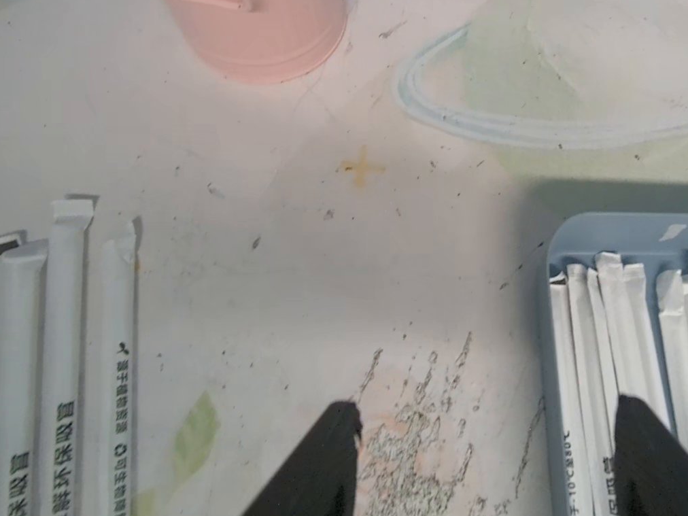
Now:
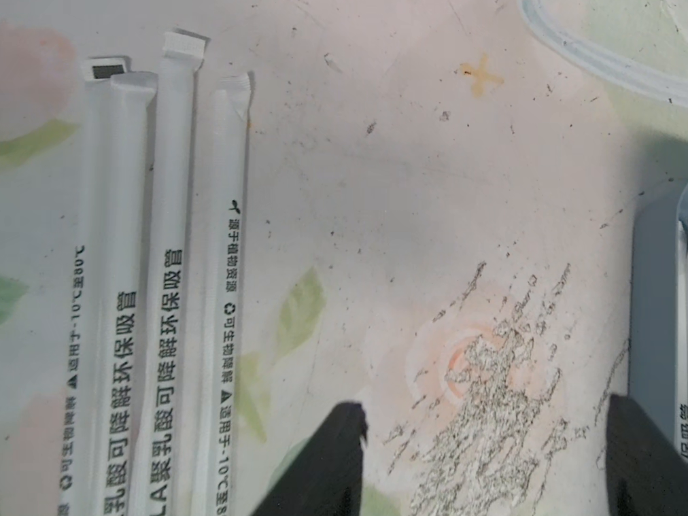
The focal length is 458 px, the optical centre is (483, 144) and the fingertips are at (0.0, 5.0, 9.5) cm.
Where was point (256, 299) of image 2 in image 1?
[150, 434]
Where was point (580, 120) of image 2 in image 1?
[468, 187]
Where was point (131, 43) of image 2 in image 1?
[29, 216]
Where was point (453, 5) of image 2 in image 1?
[329, 109]
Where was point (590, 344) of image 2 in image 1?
[501, 411]
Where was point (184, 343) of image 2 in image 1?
[78, 493]
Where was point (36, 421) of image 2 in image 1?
out of view
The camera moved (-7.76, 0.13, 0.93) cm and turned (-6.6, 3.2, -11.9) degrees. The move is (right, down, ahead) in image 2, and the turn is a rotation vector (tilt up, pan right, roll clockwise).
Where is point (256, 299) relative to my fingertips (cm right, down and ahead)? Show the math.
Match in image 1: (150, 434)
Lens distortion: small
Corrected for the turn = (150, 434) rotated by (6.6, -3.2, 11.9) degrees = (82, 302)
Shift in x = 82 − 256 = -174 px
Pixels from centre = 82 − 483 = -401 px
Depth = (focal length × move right − pixels from centre × move ahead) / shift = (458 × (-7.76) − (-401) × 0.93) / (-174) = (-3554.08 − (-372.93)) / (-174) = -3181.15 / (-174) = 18.3 cm
Right of the camera ≈ -9.1 cm
Down from the camera ≈ 5.7 cm
Offset = (right, down, depth) − fingertips = (-9.1, 5.7, 18.3) − (0.0, 5.0, 9.5) = (-9.1, 0.7, 8.8) cm
Would closing now pinch that exact spot? no
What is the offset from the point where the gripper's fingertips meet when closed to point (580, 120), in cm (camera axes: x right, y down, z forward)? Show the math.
Match in image 1: (468, 187)
Lens distortion: small
Corrected for the turn = (468, 187) rotated by (6.6, -3.2, 11.9) degrees = (439, 128)
Shift in x = 439 − 580 = -141 px
Pixels from centre = 439 − 483 = -44 px
Depth = (focal length × move right − pixels from centre × move ahead) / shift = (458 × (-7.76) − (-44) × 0.93) / (-141) = (-3554.08 − (-40.92)) / (-141) = -3513.16 / (-141) = 24.9 cm
Right of the camera = (x − centre x) × depth / focal length = (580 − 483) × 24.9 / 458 = 5.3 cm
Down from the camera = (y − centre y) × depth / focal length = (120 − 144) × 24.9 / 458 = -1.3 cm
Offset = (right, down, depth) − fingertips = (5.3, -1.3, 24.9) − (0.0, 5.0, 9.5) = (5.3, -6.3, 15.4) cm
Would closing now pinch that exact spot? no
